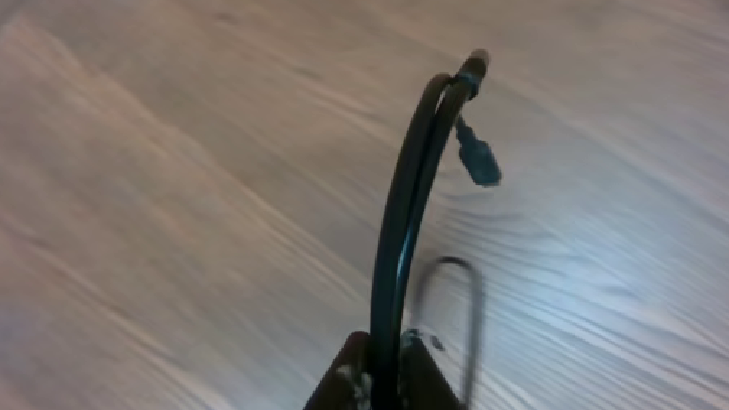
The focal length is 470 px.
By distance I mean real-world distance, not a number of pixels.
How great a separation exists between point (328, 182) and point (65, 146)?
0.892ft

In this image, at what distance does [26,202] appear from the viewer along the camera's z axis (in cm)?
47.9

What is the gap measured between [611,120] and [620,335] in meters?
0.181

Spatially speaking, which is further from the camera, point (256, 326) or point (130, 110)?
point (130, 110)

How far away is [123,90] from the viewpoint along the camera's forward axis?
1.559 ft

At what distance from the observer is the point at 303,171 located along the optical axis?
43.4 centimetres

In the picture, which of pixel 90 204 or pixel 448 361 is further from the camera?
pixel 90 204

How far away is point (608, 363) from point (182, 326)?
0.370 m

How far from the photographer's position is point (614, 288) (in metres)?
0.378

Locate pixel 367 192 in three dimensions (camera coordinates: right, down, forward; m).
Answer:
(0.003, -0.011, 0.421)

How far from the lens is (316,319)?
417 mm

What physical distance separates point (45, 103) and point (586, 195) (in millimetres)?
531

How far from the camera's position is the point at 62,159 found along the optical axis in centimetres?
47.8

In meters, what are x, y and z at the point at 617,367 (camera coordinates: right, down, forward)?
(0.206, 0.132, 0.371)

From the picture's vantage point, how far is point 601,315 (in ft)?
1.237

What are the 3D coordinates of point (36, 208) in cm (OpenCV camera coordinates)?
(-32.1, 0.3, 47.7)

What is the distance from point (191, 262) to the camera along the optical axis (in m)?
0.443

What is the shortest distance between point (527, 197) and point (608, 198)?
0.221ft

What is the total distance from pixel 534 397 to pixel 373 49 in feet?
1.099

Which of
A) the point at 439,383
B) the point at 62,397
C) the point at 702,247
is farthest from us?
the point at 62,397

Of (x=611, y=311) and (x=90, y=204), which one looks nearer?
(x=611, y=311)

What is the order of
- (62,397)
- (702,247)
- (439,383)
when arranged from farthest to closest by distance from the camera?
(62,397) > (702,247) > (439,383)

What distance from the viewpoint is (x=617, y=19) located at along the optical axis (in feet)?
1.311
